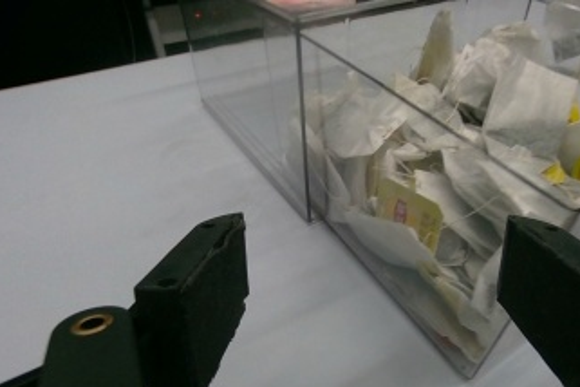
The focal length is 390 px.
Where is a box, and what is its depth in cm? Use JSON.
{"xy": [416, 136], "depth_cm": 18.6}
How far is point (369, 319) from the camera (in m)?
0.182
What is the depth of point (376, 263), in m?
0.189
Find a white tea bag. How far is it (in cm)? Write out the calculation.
Position in the image: (533, 93)
Edges: (492, 99), (565, 121)
Span in the image = sqrt((565 - 492)^2 + (121 - 99)^2) = 76 px
Physical span ≈ 3.9 cm
Distance = focal length * physical span / span in the image = 390 * 3.9 / 76 = 20.0 cm
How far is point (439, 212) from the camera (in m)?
0.146
